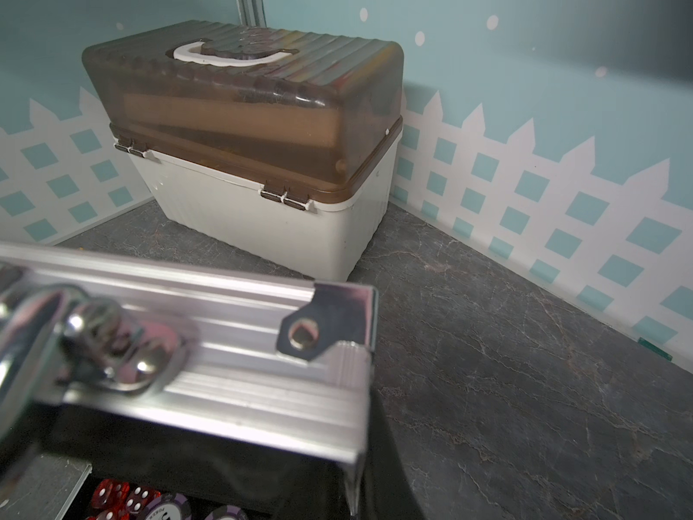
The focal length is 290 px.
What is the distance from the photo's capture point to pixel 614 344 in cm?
32.2

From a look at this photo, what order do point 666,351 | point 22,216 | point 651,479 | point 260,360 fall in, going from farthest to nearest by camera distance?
point 22,216 > point 666,351 > point 651,479 > point 260,360

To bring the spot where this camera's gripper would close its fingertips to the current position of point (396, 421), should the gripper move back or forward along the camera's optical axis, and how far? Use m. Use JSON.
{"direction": "forward", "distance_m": 0.175}

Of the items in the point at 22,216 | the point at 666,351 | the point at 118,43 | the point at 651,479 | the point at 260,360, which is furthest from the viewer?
the point at 22,216

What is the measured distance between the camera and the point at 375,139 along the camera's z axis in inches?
11.84

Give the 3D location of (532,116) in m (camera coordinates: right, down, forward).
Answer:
(0.211, -0.152, 0.328)

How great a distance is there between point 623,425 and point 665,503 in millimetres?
52

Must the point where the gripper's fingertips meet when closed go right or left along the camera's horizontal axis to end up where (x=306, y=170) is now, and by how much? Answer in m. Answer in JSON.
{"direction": "left", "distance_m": 0.038}

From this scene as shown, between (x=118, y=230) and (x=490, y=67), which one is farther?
(x=118, y=230)

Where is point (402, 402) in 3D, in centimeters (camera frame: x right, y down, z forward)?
(5.3, 12.7, 28.2)

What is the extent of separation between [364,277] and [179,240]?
0.919 ft

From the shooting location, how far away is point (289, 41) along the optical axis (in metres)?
0.315

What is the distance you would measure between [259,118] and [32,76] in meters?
0.370

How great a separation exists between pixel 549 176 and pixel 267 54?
1.117 ft

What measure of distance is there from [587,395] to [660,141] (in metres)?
0.234

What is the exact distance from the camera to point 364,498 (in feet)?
0.204

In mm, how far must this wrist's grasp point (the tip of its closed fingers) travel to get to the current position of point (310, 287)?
46

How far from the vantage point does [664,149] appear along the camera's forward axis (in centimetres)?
26.9

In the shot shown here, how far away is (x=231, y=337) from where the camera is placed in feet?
0.237

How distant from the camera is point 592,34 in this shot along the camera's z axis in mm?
263

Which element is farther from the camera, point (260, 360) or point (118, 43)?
point (118, 43)

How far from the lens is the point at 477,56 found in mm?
335

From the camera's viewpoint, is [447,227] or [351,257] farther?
[447,227]

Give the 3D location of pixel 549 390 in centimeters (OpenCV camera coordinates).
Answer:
(20.0, 11.9, 29.0)

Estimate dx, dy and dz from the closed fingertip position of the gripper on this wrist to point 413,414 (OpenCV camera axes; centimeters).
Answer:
(6.2, 8.6, 17.8)

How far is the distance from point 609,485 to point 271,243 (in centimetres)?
38.5

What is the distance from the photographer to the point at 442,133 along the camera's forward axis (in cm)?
41.1
